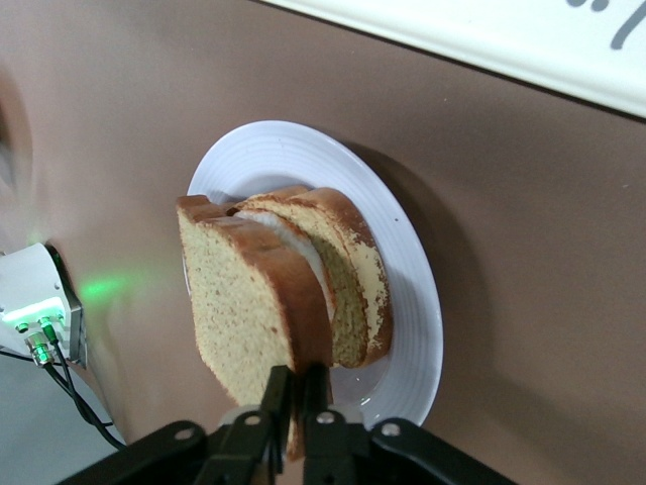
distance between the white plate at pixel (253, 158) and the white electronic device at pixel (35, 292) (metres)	0.573
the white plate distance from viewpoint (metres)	0.239
